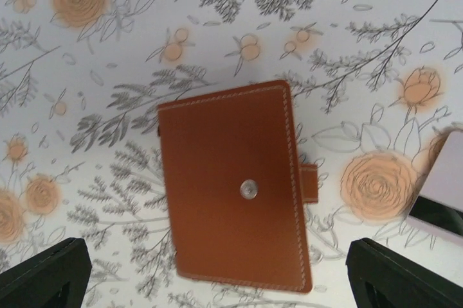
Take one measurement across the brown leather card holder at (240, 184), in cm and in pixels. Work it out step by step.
Actual size ≈ 10.3 cm
Edge pixels: (231, 90), (253, 286)
Size in the image = √((253 - 231)² + (286 - 90)²) = 197 px
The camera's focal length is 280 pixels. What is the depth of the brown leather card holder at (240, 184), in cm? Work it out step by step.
Depth = focal length × actual size / size in the image = 280 × 10.3 / 197 = 14.6 cm
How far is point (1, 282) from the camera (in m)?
0.064
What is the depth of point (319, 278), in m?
0.163
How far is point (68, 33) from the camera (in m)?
0.185
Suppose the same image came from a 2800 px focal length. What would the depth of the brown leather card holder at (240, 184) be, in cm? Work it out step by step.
Depth = focal length × actual size / size in the image = 2800 × 10.3 / 197 = 146.4 cm
